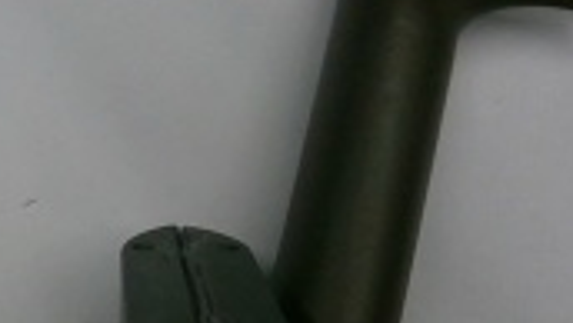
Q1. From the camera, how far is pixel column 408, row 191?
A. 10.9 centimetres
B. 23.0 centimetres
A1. A

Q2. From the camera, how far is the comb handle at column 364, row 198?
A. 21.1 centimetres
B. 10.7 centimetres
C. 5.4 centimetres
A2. B

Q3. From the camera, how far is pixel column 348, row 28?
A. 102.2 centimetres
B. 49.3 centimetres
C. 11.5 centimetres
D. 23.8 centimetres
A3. C

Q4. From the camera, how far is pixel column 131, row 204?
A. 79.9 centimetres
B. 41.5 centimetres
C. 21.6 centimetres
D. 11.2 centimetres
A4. D

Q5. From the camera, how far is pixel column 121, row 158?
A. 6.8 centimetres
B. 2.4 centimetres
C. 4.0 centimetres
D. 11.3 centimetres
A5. D

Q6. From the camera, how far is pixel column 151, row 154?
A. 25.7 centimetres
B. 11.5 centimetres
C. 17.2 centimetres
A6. B

